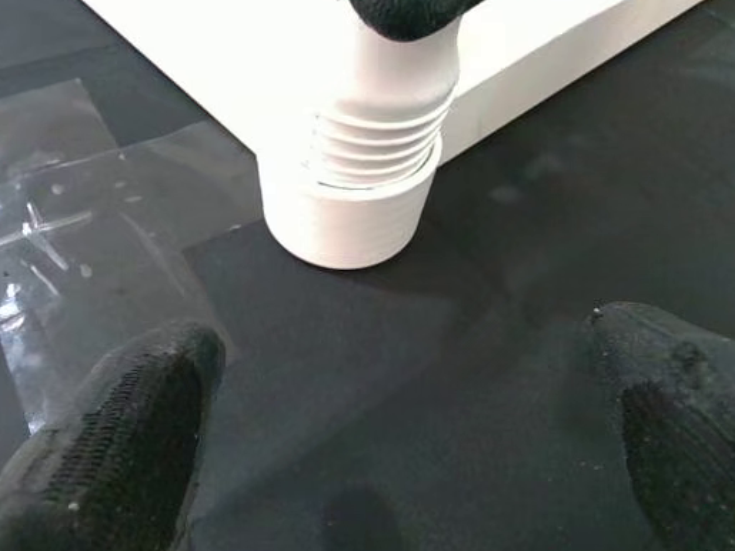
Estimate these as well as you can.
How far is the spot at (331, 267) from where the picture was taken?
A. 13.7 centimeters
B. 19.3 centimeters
B
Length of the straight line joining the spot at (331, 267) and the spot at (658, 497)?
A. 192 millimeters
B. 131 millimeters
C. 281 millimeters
B
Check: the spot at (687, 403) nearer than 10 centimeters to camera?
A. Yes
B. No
A
